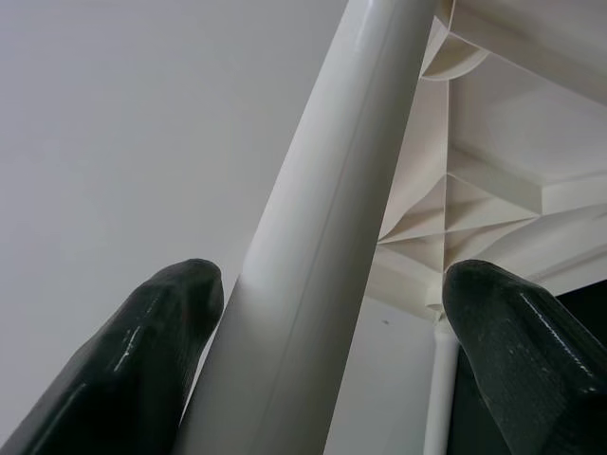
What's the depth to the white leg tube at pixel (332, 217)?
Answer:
0.091 meters
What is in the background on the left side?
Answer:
A plain, pale grey-white surface
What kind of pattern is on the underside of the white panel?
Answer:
It has raised ribs that cross and meet at angles, forming triangular and other angular pockets.
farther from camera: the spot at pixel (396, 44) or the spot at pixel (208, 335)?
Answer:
the spot at pixel (396, 44)
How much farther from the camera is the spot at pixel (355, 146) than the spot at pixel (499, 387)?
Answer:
0.025 meters
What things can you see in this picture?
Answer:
White tubes, a ribbed white panel, dark gripper fingers, a pale wall
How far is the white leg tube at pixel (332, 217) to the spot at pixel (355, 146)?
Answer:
0.022 meters
